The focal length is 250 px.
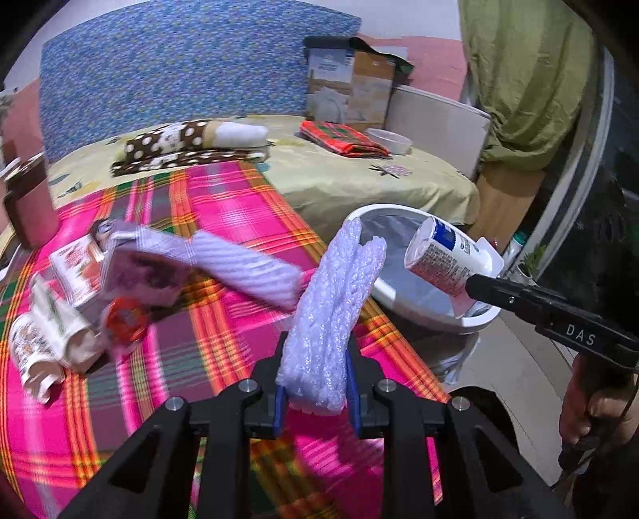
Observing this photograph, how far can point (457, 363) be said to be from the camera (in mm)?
264

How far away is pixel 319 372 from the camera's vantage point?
0.09 m

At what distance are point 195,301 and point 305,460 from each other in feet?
0.50

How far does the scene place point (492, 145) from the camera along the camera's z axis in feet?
2.48

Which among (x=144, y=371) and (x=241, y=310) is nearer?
(x=144, y=371)

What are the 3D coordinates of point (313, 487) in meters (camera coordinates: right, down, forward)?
(-0.002, 0.126, 0.107)

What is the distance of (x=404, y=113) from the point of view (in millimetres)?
1085

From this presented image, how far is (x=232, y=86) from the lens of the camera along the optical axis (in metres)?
0.99

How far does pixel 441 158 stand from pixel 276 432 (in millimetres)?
1310

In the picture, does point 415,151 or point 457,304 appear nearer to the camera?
point 457,304

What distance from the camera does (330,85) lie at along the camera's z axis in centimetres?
98.9

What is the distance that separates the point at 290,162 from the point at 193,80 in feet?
2.94

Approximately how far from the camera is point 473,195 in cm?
86.1

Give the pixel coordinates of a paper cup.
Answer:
(34,351)

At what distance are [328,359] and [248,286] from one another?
0.396ft

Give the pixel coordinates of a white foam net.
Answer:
[336,308]

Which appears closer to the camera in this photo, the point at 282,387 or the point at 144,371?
the point at 282,387

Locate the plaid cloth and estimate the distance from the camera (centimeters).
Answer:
[235,223], 28.5 centimeters

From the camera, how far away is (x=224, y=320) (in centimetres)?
18.7

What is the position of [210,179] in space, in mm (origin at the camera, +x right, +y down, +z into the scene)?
(-178, -164, 368)
